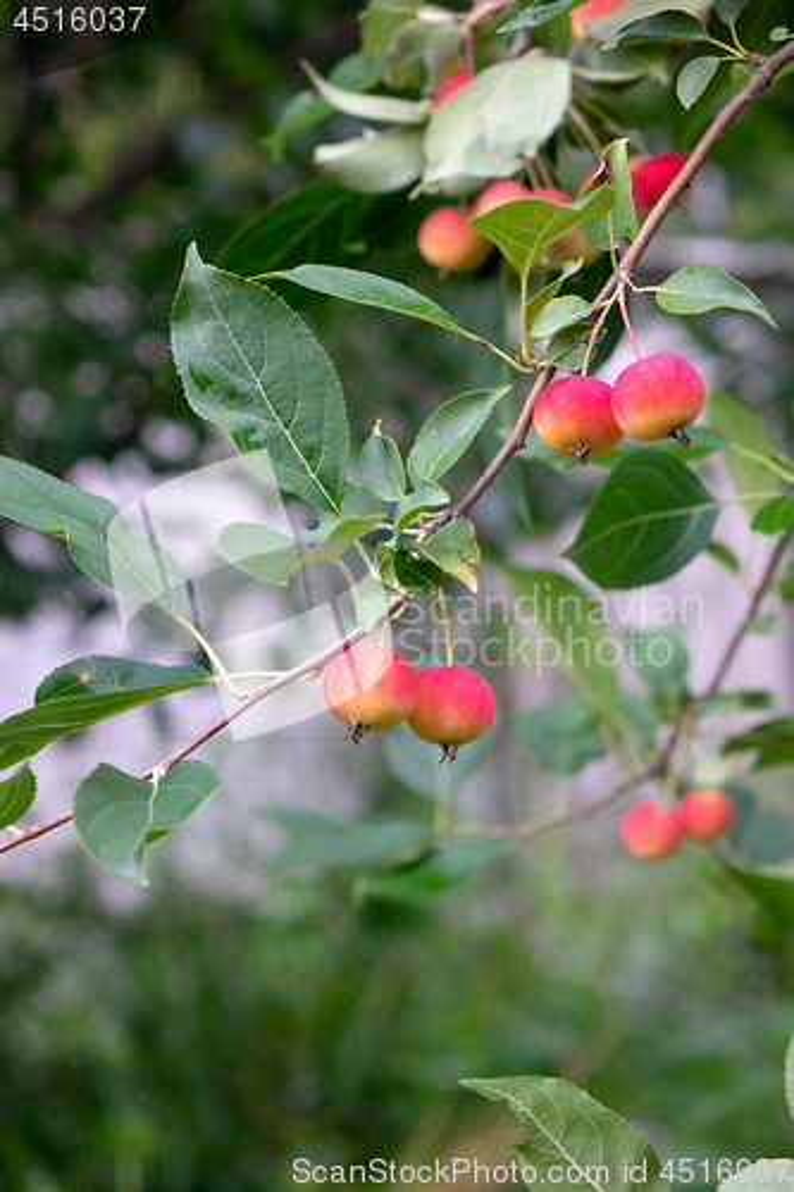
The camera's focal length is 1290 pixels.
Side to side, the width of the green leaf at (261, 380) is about 0.029 metres.
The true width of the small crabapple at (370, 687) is 0.020 metres.
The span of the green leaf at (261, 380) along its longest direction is 0.061 metres.
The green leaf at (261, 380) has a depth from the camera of 0.280 metres.
